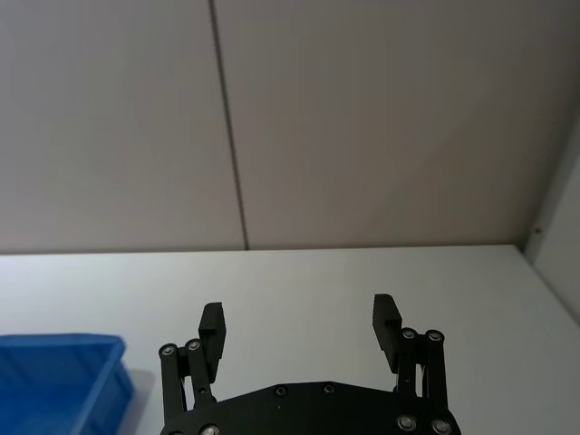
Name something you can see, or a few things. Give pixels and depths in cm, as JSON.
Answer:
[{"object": "bin", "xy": [54, 381], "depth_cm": 38.9}]

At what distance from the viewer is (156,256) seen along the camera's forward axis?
57.1 cm

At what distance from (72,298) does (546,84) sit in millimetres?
677

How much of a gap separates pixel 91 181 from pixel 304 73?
35.2 centimetres

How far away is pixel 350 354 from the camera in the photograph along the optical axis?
0.412 meters

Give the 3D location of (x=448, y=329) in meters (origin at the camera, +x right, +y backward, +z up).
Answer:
(0.193, -0.428, -0.135)

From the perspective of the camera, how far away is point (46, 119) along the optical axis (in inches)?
18.83

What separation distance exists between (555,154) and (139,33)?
0.541 meters

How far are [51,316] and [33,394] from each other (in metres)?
0.119

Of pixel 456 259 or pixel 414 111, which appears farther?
pixel 456 259

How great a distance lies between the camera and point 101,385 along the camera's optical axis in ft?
1.029

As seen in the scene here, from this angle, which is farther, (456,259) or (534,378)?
(456,259)

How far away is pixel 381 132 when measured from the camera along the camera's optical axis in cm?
46.2

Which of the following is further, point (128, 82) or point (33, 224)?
point (33, 224)

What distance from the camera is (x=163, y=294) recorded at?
50.7 cm

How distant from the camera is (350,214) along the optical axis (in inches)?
21.12

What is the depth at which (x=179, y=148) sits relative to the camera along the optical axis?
0.491 metres

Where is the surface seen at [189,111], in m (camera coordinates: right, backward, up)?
(-0.128, -0.462, 0.137)
